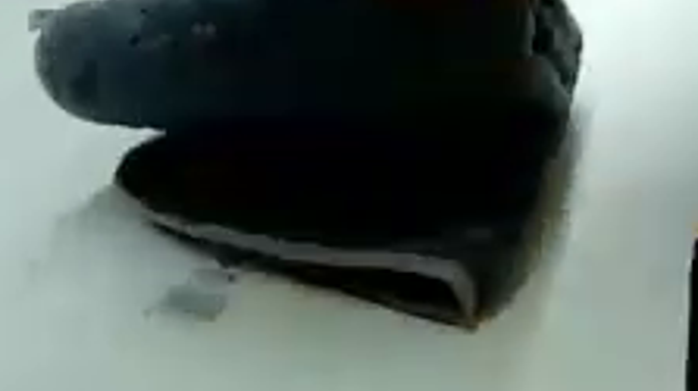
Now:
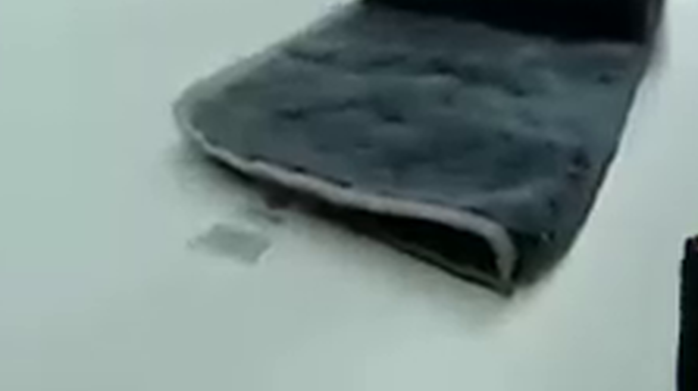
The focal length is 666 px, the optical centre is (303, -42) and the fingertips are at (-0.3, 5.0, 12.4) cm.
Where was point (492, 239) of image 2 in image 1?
[452, 279]
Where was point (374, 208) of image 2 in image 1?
[328, 260]
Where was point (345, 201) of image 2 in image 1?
[298, 256]
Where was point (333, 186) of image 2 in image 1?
[285, 242]
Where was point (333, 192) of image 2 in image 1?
[285, 248]
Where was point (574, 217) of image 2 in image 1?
[533, 250]
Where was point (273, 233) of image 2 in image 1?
[229, 292]
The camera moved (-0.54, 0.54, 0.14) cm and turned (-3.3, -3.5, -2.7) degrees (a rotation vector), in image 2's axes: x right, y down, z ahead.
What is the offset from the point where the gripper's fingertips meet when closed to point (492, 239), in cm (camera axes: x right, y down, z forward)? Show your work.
Same point in image 1: (452, 279)
Lens distortion: too large to triangulate
Estimated depth: about 18.0 cm
Right of the camera: about 5.6 cm
Down from the camera: about 8.4 cm
From the fingertips = (right, down, depth) - fingertips = (5.6, 8.4, 18.0) - (-0.3, 5.0, 12.4) = (5.9, 3.4, 5.6) cm
Would closing now pinch that exact spot? no
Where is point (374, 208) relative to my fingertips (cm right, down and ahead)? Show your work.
Same point in image 1: (328, 260)
Lens distortion: too large to triangulate
Estimated depth: about 20.4 cm
Right of the camera: about 2.3 cm
Down from the camera: about 8.1 cm
From the fingertips = (right, down, depth) - fingertips = (2.3, 8.1, 20.4) - (-0.3, 5.0, 12.4) = (2.6, 3.1, 8.0) cm
Would closing now pinch that exact spot? no
